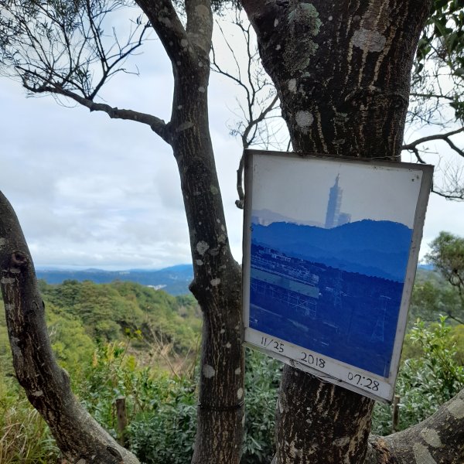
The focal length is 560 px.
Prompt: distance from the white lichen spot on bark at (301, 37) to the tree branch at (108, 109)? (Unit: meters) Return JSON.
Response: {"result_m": 0.869}

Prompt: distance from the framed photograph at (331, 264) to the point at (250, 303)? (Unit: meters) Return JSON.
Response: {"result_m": 0.169}

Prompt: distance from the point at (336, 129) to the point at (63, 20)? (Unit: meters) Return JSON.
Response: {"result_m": 1.285}

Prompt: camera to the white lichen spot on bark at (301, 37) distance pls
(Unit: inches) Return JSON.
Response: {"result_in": 29.8}

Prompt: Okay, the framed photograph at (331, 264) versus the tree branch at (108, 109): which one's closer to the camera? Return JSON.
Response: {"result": "framed photograph"}

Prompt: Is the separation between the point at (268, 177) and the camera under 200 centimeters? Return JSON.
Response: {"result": true}

